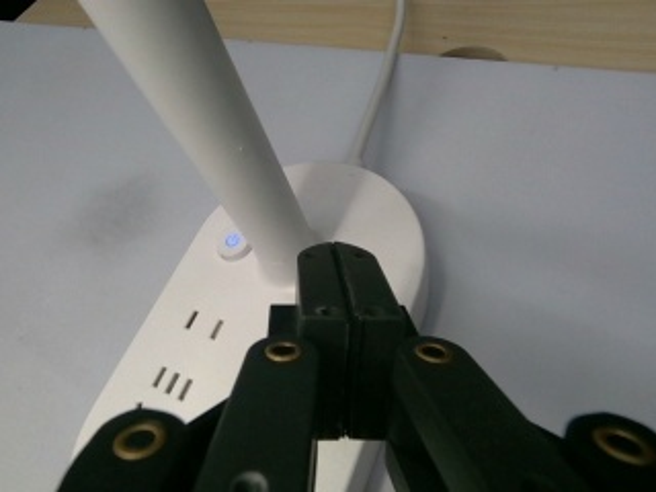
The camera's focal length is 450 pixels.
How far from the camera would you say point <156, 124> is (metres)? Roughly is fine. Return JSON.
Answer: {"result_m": 0.29}
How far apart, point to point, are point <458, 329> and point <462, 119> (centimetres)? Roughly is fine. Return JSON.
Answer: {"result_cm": 11}
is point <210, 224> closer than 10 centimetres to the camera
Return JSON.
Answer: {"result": false}
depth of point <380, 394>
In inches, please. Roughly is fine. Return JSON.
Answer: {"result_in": 3}
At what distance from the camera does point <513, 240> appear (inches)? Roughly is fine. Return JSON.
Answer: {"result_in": 7}
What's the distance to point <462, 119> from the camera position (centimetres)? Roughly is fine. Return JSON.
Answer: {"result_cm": 23}
